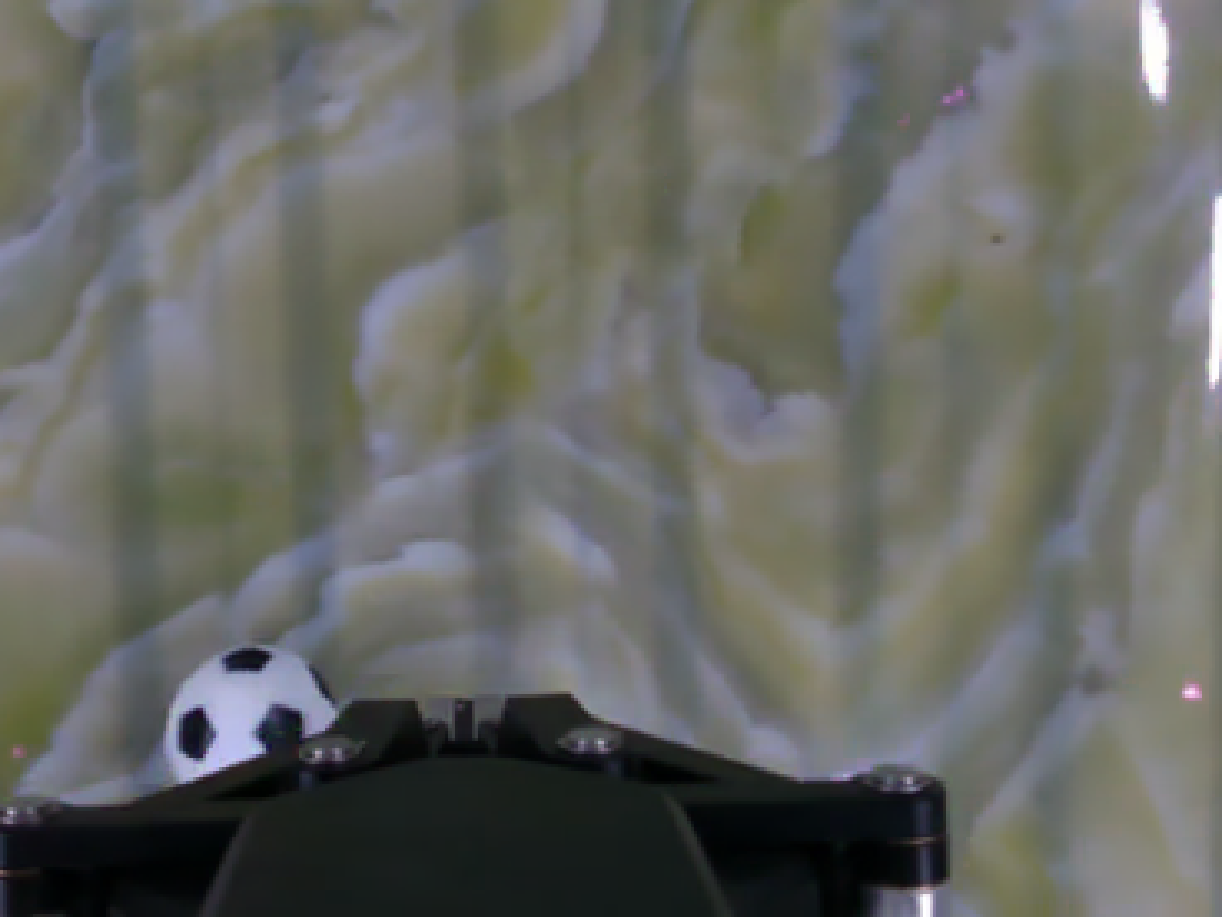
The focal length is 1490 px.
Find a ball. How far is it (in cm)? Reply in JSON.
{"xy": [254, 702], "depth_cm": 31.4}
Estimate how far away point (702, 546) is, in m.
0.328
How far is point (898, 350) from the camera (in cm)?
32.1
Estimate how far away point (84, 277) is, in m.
0.330
